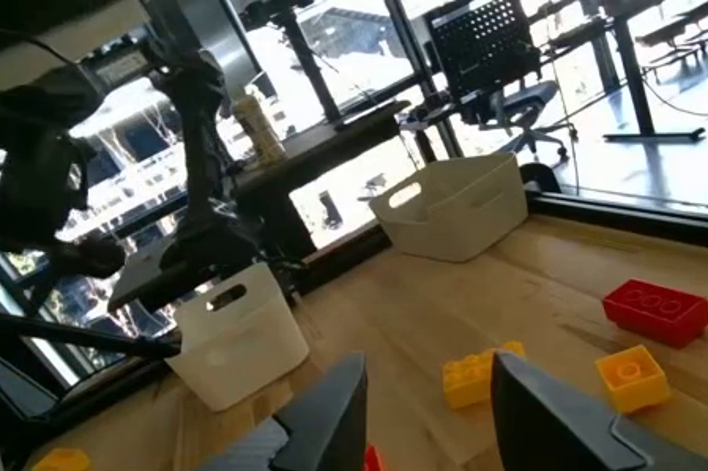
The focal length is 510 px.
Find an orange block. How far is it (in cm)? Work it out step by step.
Position in the image: (634, 377)
Edge pixels: (607, 388), (663, 370)
Size in pixels = √((663 − 607)² + (388 − 370)²) = 59 px
True size ≈ 3.3 cm
Depth = focal length × true size ÷ size in pixels = 510 × 3.3 ÷ 59 = 28.5 cm
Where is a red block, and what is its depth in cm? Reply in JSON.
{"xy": [666, 314], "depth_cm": 33.9}
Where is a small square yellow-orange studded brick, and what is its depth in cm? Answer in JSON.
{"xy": [67, 462], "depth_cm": 56.4}
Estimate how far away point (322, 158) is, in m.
1.128
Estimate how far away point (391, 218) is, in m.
0.727
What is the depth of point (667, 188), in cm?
239.8
